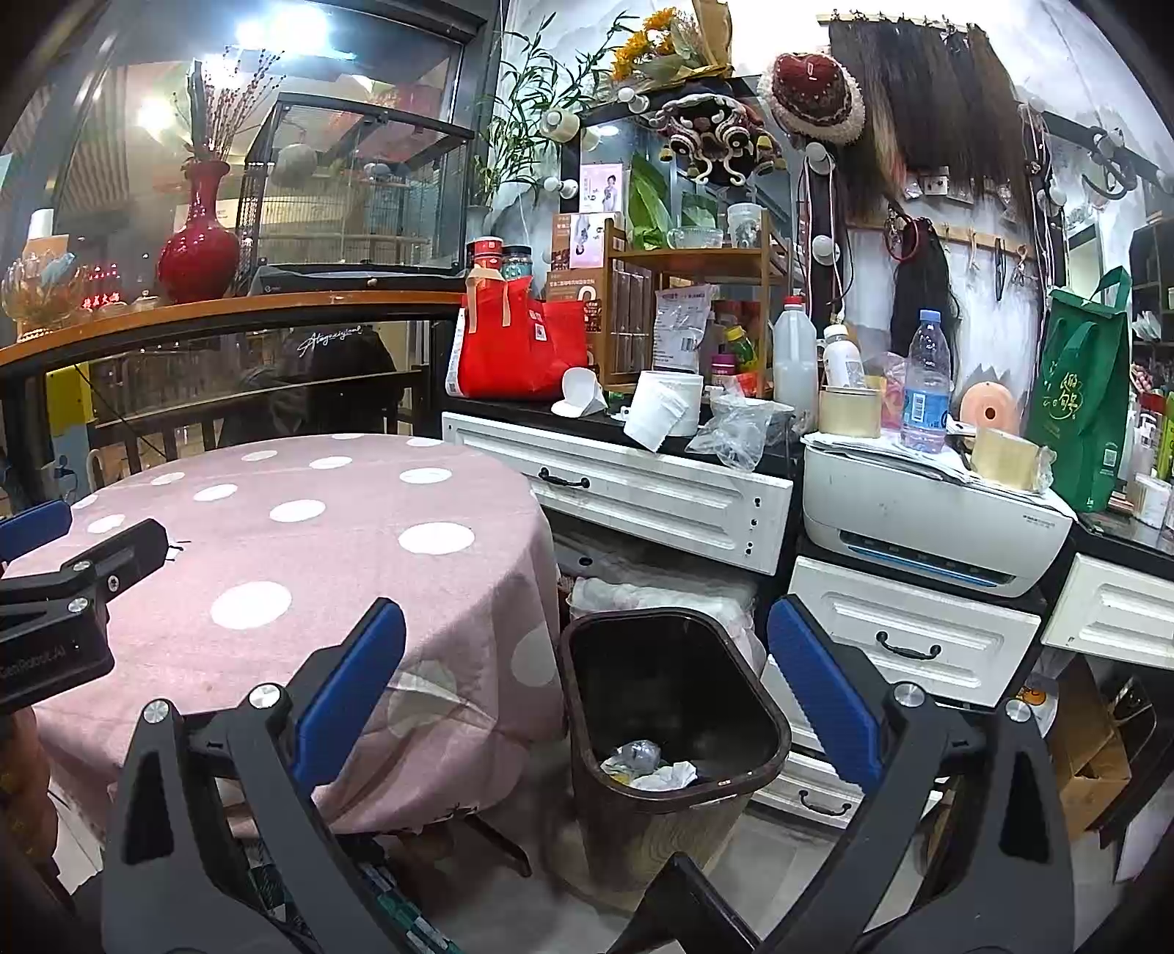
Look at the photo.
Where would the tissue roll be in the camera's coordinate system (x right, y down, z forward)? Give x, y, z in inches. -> (4.5, -4.0, 26.5)
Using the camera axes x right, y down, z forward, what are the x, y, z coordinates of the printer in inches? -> (16.8, 1.9, 17.3)
